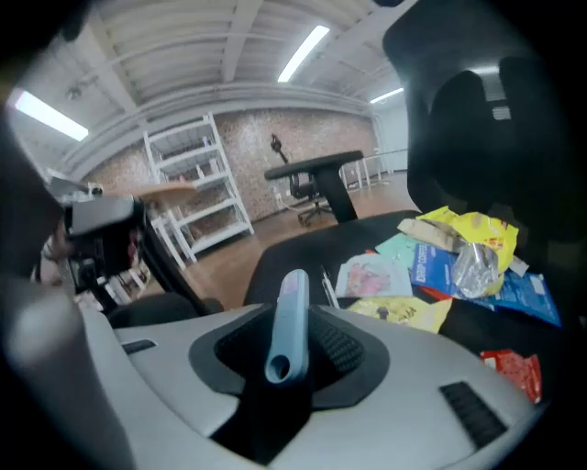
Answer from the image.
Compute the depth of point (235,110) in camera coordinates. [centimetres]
Point (235,110) sits about 189.3 centimetres away.
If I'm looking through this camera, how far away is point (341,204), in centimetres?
Its depth is about 32.5 centimetres.
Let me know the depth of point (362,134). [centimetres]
About 337.1 centimetres.
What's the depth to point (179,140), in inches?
56.2 inches.
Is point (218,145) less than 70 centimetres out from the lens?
No.
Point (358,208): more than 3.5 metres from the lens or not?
No.
